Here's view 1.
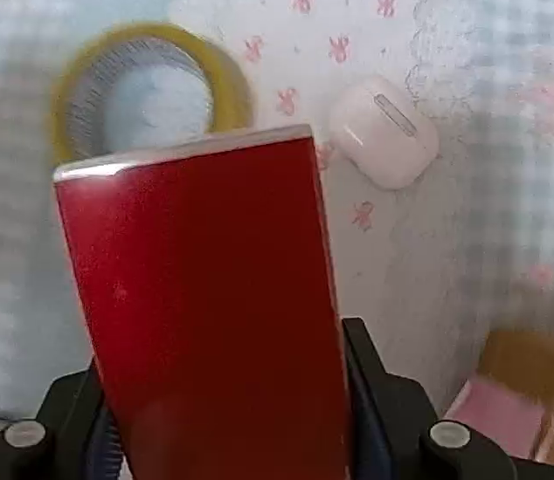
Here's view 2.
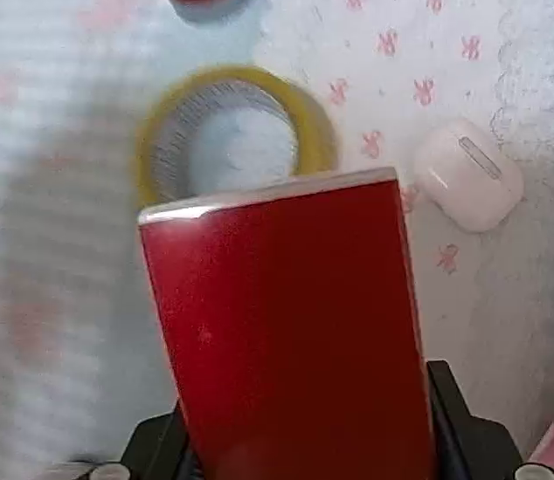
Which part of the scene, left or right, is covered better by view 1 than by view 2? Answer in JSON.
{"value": "right"}
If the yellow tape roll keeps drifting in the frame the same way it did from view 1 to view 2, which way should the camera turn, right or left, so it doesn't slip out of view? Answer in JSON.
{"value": "right"}
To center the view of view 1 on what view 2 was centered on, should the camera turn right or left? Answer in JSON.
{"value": "left"}
